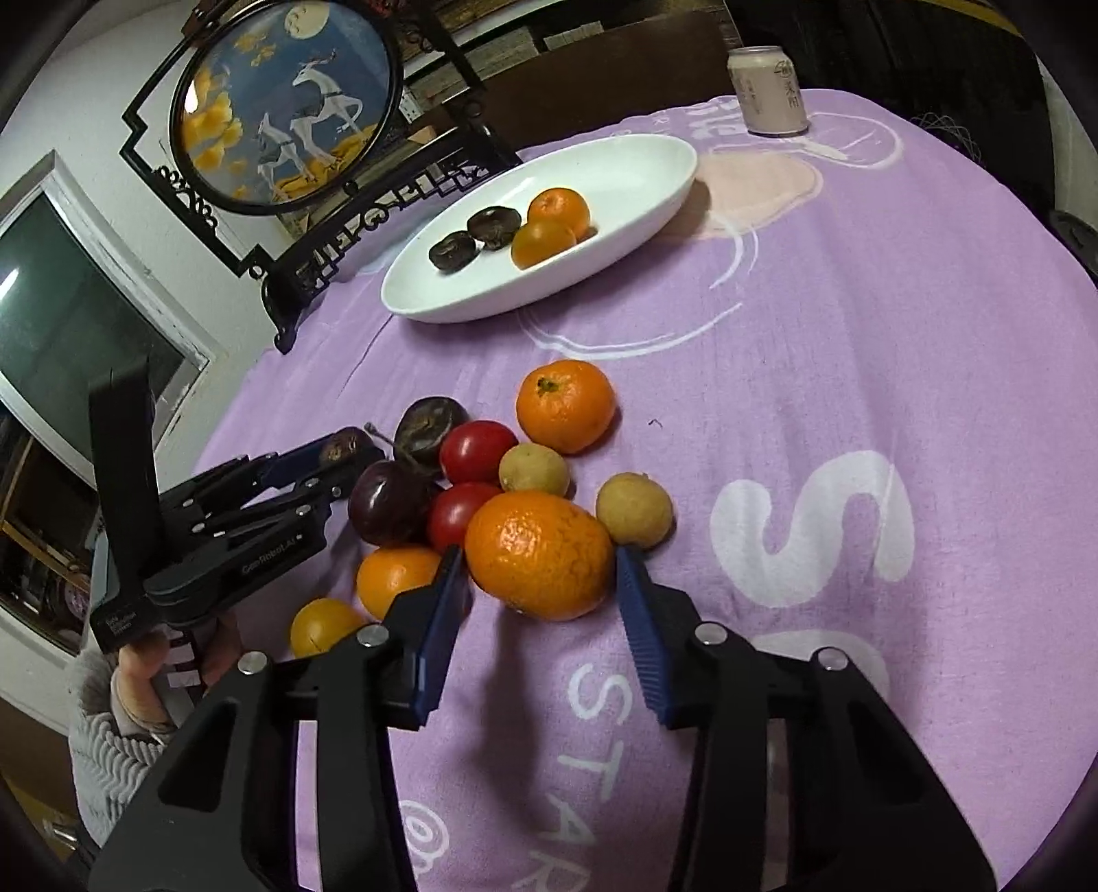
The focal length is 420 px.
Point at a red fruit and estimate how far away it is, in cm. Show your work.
Location: (455, 506)
Edge pixels: (431, 546), (477, 482)
Apparent span = √((477 - 431)² + (546 - 482)²) = 79 px
Actual span ≈ 2.9 cm
Distance = focal length · actual span / apparent span = 420 · 2.9 / 79 = 15.4 cm
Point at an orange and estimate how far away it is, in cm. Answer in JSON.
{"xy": [535, 549], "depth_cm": 10.8}
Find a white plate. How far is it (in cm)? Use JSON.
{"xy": [635, 181], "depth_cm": 28.0}
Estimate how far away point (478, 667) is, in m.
0.133
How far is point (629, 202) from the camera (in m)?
0.264
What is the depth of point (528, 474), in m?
0.148
